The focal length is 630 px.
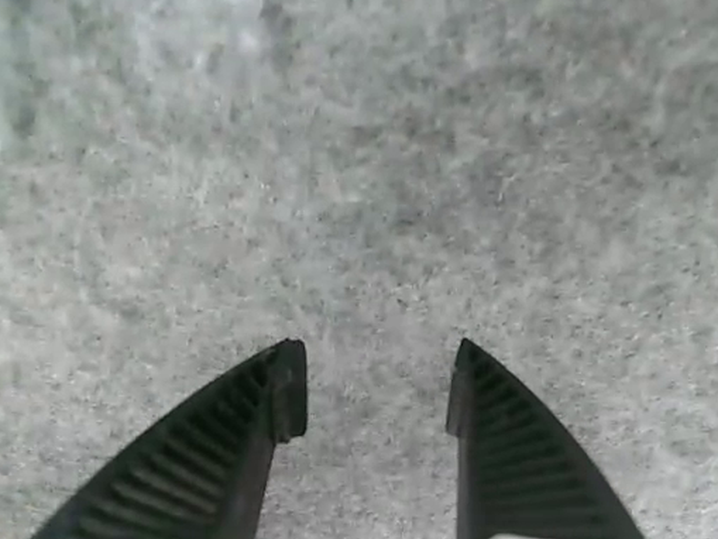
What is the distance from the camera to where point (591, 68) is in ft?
0.418

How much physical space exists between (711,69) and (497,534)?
101 mm

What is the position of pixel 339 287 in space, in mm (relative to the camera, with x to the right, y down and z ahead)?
(-5, 4, 148)

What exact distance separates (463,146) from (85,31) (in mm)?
80

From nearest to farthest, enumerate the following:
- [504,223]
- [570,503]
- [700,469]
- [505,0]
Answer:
[570,503]
[505,0]
[504,223]
[700,469]

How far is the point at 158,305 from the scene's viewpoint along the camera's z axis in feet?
0.496

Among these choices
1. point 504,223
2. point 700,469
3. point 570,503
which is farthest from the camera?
point 700,469

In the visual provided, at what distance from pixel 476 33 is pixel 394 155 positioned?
2.9 cm

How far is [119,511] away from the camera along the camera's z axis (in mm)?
84

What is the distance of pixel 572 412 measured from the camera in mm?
163

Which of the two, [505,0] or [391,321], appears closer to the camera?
[505,0]

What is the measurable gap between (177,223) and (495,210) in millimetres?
71

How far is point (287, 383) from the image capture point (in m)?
0.116

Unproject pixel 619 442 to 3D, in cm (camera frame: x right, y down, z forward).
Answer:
(6.8, 4.5, 16.7)

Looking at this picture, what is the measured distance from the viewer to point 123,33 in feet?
0.410

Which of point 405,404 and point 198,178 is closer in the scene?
point 198,178

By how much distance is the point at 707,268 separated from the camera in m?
0.146

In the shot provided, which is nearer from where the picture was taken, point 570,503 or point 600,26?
point 570,503

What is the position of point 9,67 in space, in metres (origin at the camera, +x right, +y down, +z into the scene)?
(-0.071, -0.041, 0.128)

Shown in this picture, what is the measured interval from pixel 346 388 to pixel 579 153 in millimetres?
78

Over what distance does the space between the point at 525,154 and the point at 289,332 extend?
0.068 meters

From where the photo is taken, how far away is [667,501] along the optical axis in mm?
175

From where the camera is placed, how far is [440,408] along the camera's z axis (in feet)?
0.536
